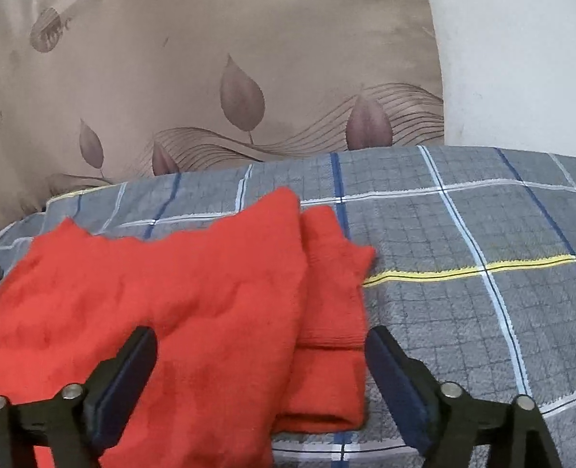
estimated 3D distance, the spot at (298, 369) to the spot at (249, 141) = 28.6 cm
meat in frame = no
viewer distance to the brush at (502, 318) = no brush in view
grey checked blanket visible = yes
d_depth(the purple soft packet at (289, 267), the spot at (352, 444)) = not visible
